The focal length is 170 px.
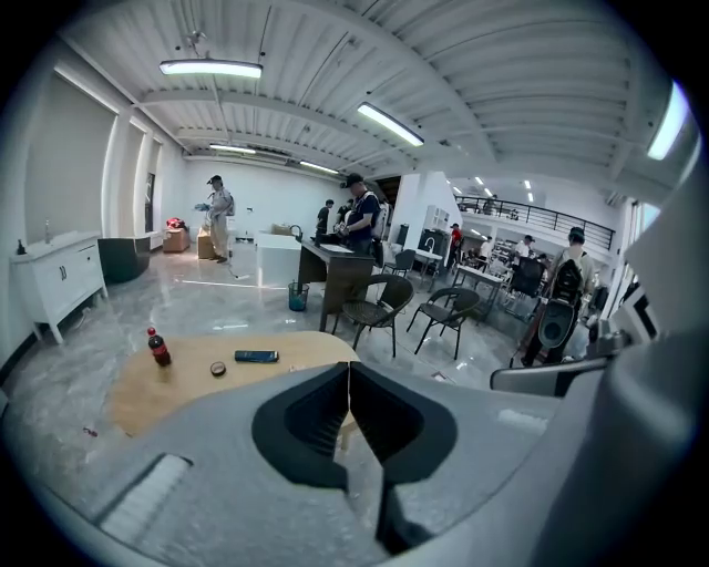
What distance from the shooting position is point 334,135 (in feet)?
9.615

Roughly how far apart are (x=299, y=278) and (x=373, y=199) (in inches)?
50.05

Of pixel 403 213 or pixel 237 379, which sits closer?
pixel 237 379

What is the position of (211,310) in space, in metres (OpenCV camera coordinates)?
(-1.463, 0.296, 1.462)

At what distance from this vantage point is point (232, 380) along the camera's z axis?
472mm

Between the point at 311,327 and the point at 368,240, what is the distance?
1138mm

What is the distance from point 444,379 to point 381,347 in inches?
24.86

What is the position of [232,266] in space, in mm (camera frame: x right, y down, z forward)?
(-2153, -299, 2696)

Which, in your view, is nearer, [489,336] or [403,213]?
[489,336]

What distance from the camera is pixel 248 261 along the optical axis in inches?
120.25

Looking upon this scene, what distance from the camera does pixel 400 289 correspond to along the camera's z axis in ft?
4.379

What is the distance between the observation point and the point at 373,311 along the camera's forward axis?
1.356 meters

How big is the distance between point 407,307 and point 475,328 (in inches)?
44.27

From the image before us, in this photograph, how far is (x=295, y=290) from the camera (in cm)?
196.7

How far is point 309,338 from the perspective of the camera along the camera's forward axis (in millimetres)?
799

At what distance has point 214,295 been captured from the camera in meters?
1.739

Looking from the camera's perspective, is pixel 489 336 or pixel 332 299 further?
pixel 489 336

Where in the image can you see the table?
[189,382]
